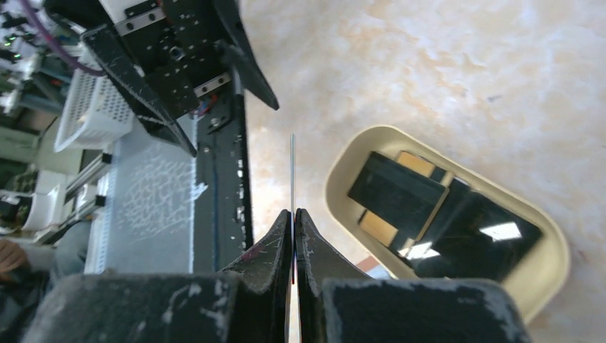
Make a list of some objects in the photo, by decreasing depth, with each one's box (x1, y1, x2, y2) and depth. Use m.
1. white plastic basket: [54, 51, 134, 152], 0.692 m
2. beige plastic tray: [325, 126, 570, 323], 0.212 m

